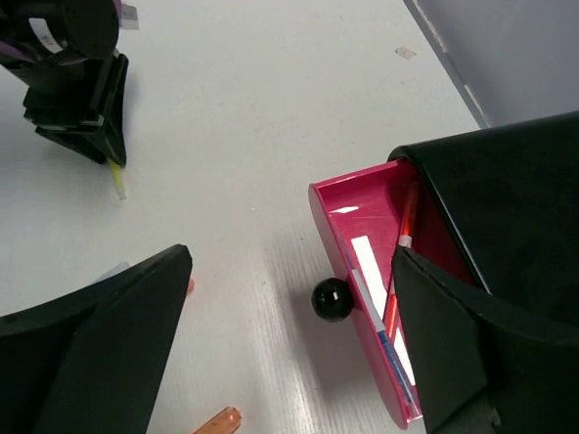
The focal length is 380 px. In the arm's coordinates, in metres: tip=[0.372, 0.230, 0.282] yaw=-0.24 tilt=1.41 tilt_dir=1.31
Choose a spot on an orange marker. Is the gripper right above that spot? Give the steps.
Orange marker: at (225, 422)
Where the gripper would land: (264, 361)
Gap right in the picture ≈ -0.032 m
Gap up in the picture ≈ -0.055 m
Picture right, in the arm's axes = (cos(yaw), sin(yaw)) = (cos(-0.24), sin(-0.24)) = (0.971, -0.238)
Picture up, in the arm's axes = (-sin(yaw), cos(yaw)) = (0.238, 0.971)
Move = gap right · picture right + gap up · picture up = -0.032 · (0.971, -0.238) + (-0.055) · (0.238, 0.971) = (-0.044, -0.046) m
Goal = tip + move = (0.372, 0.230) + (-0.044, -0.046) = (0.328, 0.184) m
Length of the move = √((-0.044)² + (-0.046)²) = 0.064 m
Lined up (within 0.02 m)? 0.064 ≥ 0.02, so no
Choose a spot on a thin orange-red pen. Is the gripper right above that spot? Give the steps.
Thin orange-red pen: at (410, 204)
Where the gripper would land: (264, 361)
Gap right in the picture ≈ 0.104 m
Gap up in the picture ≈ 0.097 m
Picture right, in the arm's axes = (cos(yaw), sin(yaw)) = (cos(-0.24), sin(-0.24)) = (0.971, -0.238)
Picture up, in the arm's axes = (-sin(yaw), cos(yaw)) = (0.238, 0.971)
Move = gap right · picture right + gap up · picture up = 0.104 · (0.971, -0.238) + 0.097 · (0.238, 0.971) = (0.124, 0.069) m
Goal = tip + move = (0.372, 0.230) + (0.124, 0.069) = (0.496, 0.299) m
Length of the move = √(0.124² + 0.069²) = 0.142 m
Lined up (within 0.02 m)? 0.142 ≥ 0.02, so no
